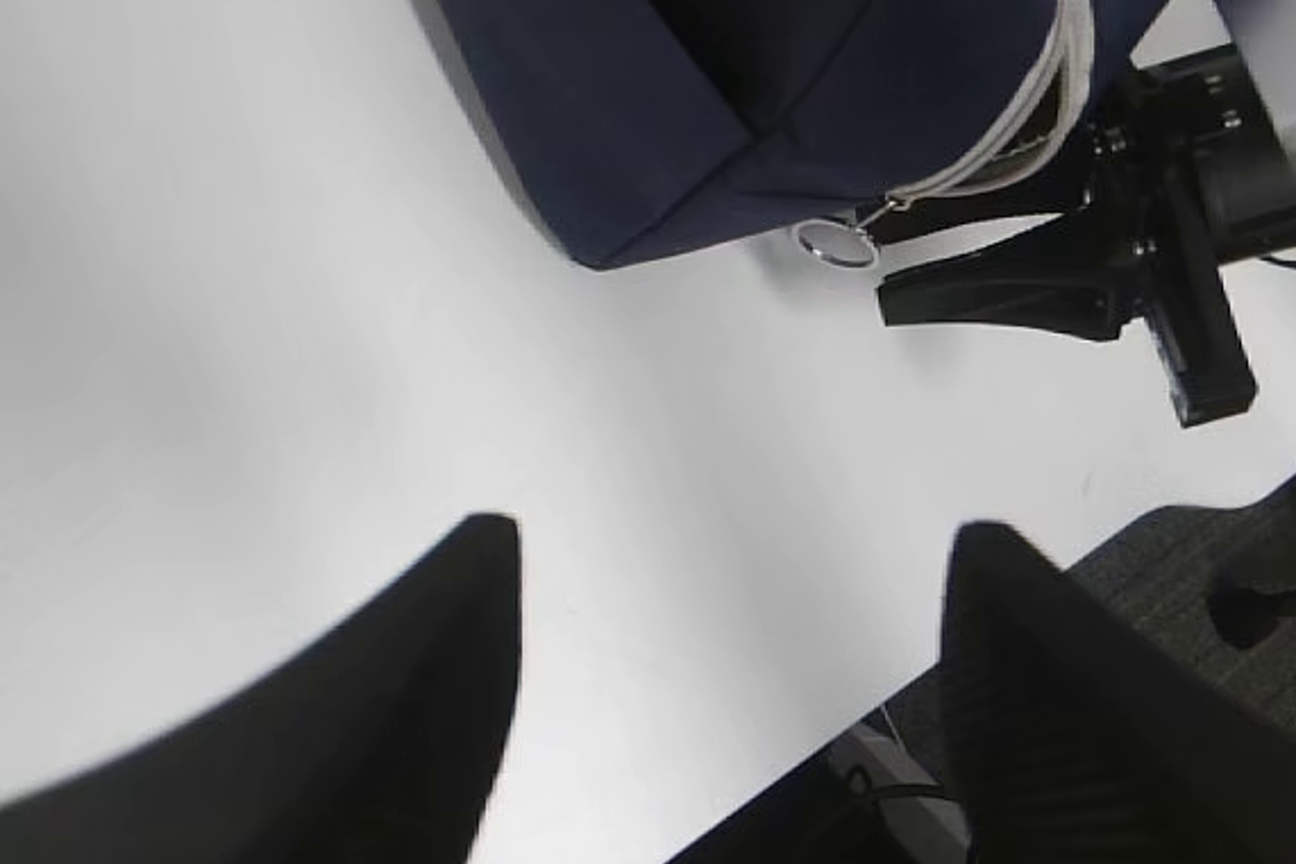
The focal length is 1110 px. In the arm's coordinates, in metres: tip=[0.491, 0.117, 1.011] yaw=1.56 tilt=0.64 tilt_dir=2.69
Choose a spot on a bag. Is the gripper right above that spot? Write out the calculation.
Bag: at (750, 14)
Going straight down, the gripper lands at: (495, 613)
Gap right in the image ≈ 0.032 m
Gap up in the image ≈ 0.129 m
Image right, in the arm's axes = (cos(yaw), sin(yaw)) = (cos(1.56), sin(1.56)) = (0.011, 1.000)
Image up, in the arm's axes = (-sin(yaw), cos(yaw)) = (-1.000, 0.011)
Move = gap right × image right + gap up × image up = 0.032 × (0.011, 1.000) + 0.129 × (-1.000, 0.011) = (-0.129, 0.033) m
Target = tip + move = (0.491, 0.117) + (-0.129, 0.033) = (0.362, 0.150) m
Distance to move = √((-0.129)² + 0.033²) = 0.133 m
Lined up (within 0.02 m)? 0.133 ≥ 0.02, so no
